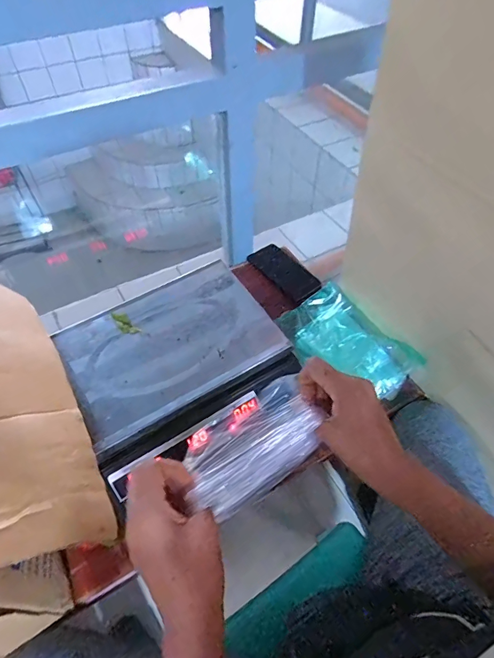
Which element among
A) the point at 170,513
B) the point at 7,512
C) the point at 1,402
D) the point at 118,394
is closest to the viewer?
the point at 170,513

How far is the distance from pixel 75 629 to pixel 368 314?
2.011 feet

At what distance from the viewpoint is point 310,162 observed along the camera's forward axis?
1.93m

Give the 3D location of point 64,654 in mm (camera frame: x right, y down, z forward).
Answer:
(-203, 362, 447)

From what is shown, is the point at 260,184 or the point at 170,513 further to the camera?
the point at 260,184

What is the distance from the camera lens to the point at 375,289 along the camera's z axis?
67.1 cm

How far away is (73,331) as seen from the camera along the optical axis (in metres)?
0.66

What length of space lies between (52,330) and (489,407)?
1095 millimetres

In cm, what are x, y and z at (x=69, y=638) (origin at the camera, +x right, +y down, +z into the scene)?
(-20.4, 35.5, 46.0)

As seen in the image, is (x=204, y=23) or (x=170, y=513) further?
(x=204, y=23)

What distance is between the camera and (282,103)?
204.6 centimetres

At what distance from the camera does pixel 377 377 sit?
2.221 ft

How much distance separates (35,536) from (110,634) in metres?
0.20

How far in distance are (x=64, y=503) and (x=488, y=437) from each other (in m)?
0.59

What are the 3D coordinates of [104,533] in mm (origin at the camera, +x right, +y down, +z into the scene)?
(-149, 215, 422)

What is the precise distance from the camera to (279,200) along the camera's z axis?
7.354 feet

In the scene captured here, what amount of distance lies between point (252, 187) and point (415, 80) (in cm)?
200.1

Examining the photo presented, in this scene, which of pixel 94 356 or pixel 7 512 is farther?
pixel 94 356

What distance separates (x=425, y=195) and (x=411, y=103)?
0.361 feet

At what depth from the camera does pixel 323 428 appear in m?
0.38

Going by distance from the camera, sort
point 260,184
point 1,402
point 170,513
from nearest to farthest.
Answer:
point 170,513 → point 1,402 → point 260,184

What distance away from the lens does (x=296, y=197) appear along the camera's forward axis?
2114 millimetres

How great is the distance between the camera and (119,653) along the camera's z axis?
1.520ft
